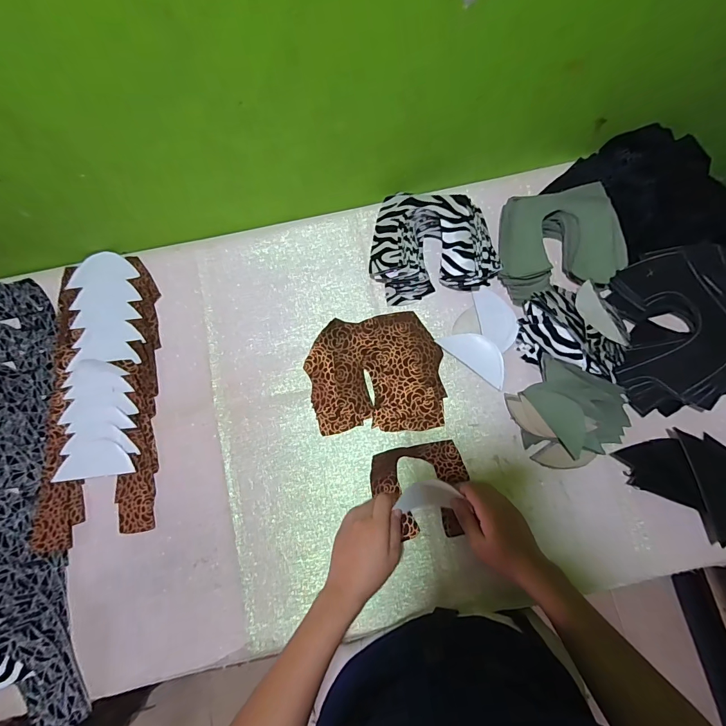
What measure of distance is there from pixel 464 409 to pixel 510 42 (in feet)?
1.48

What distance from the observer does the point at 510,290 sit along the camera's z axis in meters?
0.58

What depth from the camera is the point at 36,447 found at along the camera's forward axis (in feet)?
1.84

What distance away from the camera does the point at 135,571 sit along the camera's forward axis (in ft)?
1.68

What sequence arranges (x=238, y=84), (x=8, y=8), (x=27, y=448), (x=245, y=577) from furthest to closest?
1. (x=27, y=448)
2. (x=245, y=577)
3. (x=238, y=84)
4. (x=8, y=8)

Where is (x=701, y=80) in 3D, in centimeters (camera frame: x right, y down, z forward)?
(45.7, -38.0, 52.7)

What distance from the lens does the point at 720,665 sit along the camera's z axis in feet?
3.27

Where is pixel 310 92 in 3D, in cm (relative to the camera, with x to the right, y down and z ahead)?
(-5.6, -29.5, 44.4)

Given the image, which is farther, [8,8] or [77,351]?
[77,351]

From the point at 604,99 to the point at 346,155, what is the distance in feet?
1.18

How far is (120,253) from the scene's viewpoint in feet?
2.10

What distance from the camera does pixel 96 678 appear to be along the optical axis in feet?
1.58

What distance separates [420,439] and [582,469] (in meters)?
0.22

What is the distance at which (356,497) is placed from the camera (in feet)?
1.70

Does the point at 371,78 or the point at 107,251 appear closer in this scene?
the point at 371,78

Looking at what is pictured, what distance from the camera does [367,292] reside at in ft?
1.97

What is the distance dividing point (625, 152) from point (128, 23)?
64.3 centimetres

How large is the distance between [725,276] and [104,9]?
76.3cm

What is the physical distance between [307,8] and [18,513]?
2.299 ft

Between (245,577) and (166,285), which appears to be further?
(166,285)

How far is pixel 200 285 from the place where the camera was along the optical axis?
62.1cm

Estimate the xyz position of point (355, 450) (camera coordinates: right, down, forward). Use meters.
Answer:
(-0.008, 0.123, 0.534)

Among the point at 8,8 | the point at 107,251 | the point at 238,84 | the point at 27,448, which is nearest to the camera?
the point at 8,8
